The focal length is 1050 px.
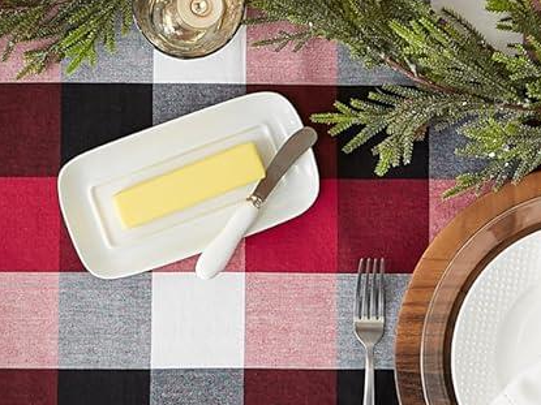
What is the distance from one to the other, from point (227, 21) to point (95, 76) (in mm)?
184

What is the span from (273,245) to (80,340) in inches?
10.0

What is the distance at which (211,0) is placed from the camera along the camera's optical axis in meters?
1.18

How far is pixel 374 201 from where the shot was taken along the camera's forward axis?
49.7 inches

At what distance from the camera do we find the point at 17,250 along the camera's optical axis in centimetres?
122

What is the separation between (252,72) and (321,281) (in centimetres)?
26

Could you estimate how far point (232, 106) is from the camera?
122cm

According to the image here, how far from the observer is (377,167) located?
122 cm

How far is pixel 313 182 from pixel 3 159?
14.4 inches

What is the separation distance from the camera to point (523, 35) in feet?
4.01

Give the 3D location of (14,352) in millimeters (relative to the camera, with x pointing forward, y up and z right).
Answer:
(1225, -177, -304)

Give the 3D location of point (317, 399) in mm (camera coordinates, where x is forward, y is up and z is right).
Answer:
(1262, -231, 52)

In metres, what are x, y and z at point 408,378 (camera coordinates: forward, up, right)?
(1.25, -0.20, 0.16)

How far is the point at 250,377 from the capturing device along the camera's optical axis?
1253 mm

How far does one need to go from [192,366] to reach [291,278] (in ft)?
0.52

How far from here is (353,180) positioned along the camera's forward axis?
1.26 metres

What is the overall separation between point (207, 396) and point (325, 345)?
15 cm

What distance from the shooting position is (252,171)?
47.7 inches
